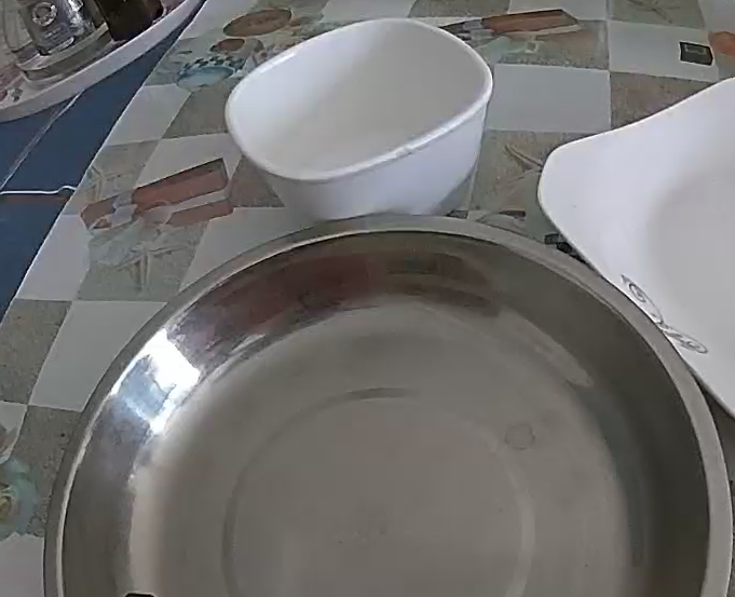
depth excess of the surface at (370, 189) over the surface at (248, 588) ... 0.040m
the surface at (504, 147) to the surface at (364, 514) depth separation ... 0.102m
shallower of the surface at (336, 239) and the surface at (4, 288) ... the surface at (336, 239)
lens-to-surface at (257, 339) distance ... 0.279m
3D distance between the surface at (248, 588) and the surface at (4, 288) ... 0.249m
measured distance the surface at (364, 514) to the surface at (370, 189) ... 0.124m
